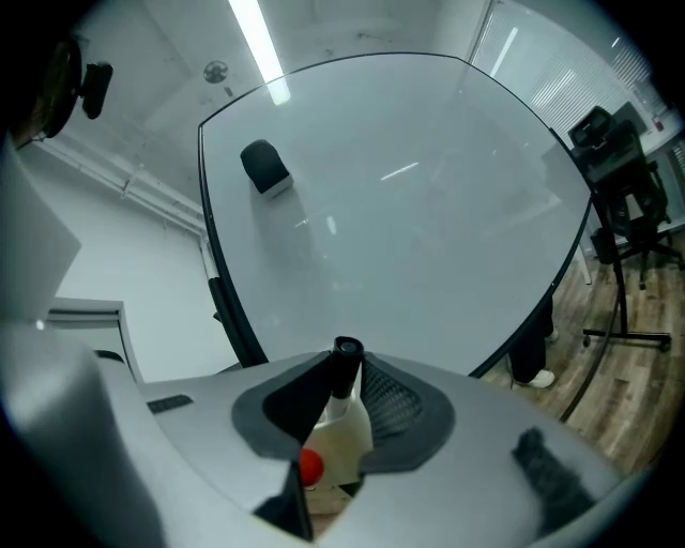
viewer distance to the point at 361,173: 220 mm
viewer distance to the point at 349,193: 217 mm
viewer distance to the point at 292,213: 219 mm
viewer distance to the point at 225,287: 210 mm
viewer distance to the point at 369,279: 200 mm
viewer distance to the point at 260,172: 197 mm
